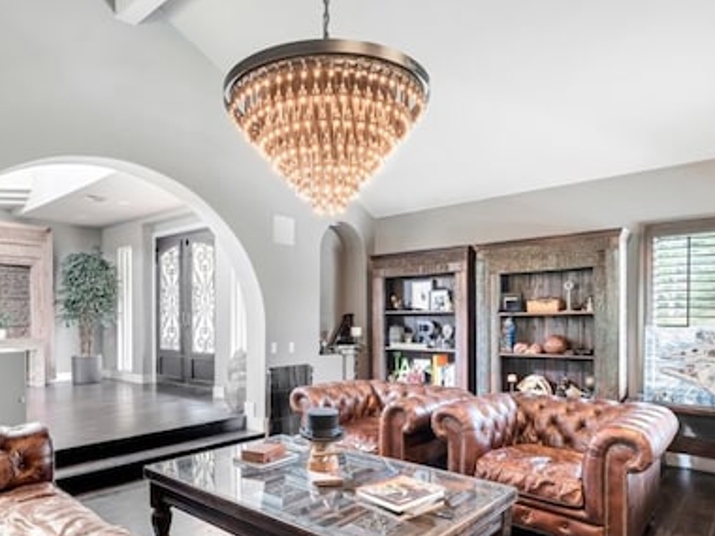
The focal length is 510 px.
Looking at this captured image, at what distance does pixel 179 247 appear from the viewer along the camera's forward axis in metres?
8.34

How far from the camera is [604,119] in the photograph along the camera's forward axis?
14.6ft

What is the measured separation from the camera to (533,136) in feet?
15.8

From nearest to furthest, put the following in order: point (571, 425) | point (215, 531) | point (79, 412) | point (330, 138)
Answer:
point (330, 138) < point (215, 531) < point (571, 425) < point (79, 412)

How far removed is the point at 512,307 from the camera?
5323 millimetres

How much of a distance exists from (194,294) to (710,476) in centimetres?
692

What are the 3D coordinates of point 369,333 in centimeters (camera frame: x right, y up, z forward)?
(13, -85, 630)

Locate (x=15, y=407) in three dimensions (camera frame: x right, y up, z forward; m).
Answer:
(-2.50, -1.02, 3.45)

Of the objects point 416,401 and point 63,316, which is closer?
point 416,401

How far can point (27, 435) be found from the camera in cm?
252

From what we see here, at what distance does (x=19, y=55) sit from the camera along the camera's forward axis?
12.5ft

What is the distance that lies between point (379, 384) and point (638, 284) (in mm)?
2554

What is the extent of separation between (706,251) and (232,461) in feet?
14.0

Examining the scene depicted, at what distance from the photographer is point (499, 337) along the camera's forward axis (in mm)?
5296

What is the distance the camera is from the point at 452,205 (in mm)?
6108

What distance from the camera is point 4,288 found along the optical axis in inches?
320

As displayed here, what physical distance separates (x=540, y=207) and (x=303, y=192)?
3.64 meters

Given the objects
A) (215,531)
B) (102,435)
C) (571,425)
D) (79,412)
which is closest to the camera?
(215,531)

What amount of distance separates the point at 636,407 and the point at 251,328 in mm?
3658

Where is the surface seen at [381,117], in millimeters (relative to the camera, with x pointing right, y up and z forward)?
(90, 622, 2233)

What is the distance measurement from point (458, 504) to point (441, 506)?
3.5 inches

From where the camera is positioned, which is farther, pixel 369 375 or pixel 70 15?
pixel 369 375
